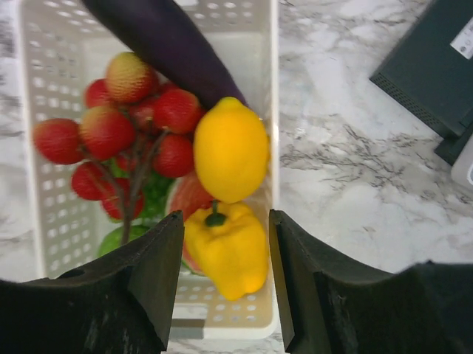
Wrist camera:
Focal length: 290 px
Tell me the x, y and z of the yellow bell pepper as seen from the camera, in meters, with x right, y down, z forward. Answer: (-0.011, 0.053, 0.246)
